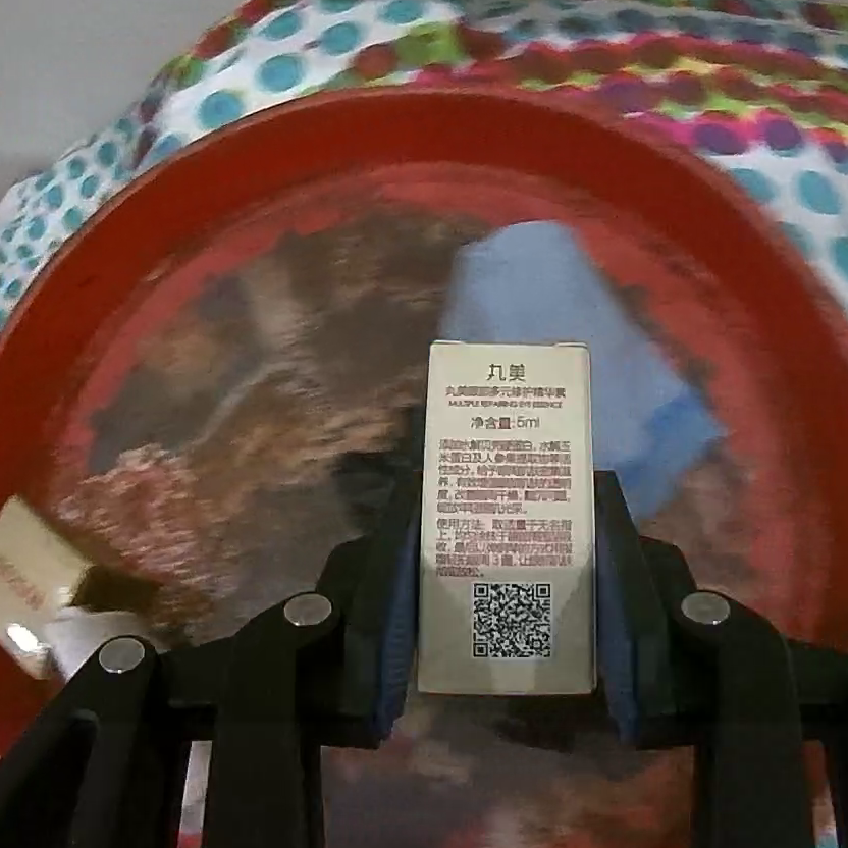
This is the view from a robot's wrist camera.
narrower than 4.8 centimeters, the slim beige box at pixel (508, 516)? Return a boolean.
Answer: True
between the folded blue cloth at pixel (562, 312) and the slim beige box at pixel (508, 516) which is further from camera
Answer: folded blue cloth
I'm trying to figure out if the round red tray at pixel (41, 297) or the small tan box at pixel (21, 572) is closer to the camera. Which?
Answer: small tan box
